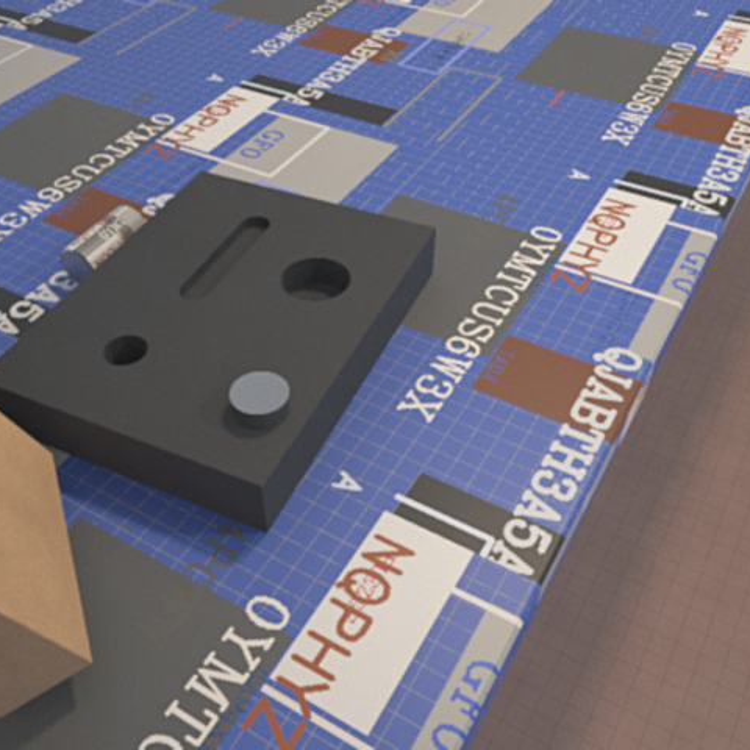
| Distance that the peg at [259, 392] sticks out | 0.010m |
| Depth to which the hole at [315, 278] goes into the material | 0.018m |
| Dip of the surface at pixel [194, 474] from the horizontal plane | 90 degrees |
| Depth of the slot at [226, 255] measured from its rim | 0.007m |
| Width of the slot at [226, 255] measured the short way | 0.017m |
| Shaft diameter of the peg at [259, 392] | 0.026m |
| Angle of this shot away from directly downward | 46 degrees |
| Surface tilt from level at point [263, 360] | 0 degrees |
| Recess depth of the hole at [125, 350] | 0.017m |
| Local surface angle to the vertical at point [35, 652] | 0 degrees |
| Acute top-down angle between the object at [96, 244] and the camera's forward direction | 26 degrees |
